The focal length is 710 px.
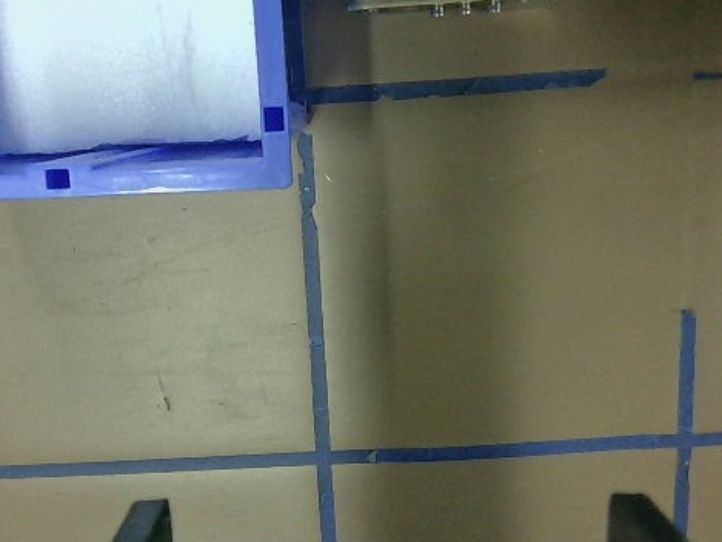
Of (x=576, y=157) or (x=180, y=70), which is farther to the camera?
(x=576, y=157)

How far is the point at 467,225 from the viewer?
17.92 inches

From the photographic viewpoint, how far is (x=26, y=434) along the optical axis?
479 millimetres

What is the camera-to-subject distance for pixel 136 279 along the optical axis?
0.46m

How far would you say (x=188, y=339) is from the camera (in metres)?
0.47

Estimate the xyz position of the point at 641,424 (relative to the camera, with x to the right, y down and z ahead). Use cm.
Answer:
(18.7, 10.2, 48.7)

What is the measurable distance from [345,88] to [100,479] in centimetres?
31.1

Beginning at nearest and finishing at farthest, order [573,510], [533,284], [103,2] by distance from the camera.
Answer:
[103,2]
[533,284]
[573,510]

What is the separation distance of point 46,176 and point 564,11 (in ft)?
1.01

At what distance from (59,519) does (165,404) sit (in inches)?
4.60

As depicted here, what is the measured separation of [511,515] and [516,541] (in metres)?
0.02

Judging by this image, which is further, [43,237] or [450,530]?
[450,530]

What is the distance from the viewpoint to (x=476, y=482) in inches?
19.42

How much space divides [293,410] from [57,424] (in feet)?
0.53

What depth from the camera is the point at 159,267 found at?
45.6 centimetres

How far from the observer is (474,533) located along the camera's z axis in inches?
19.73

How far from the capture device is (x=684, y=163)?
0.45 m

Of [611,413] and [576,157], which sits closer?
[576,157]

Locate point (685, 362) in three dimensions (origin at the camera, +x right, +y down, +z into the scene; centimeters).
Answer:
(21.3, 6.0, 47.9)

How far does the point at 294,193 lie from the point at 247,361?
11.6 centimetres

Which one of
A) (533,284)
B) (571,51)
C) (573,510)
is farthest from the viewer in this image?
(573,510)

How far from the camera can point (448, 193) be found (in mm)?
451

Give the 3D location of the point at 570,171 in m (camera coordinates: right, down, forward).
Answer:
(0.130, -0.062, 0.450)
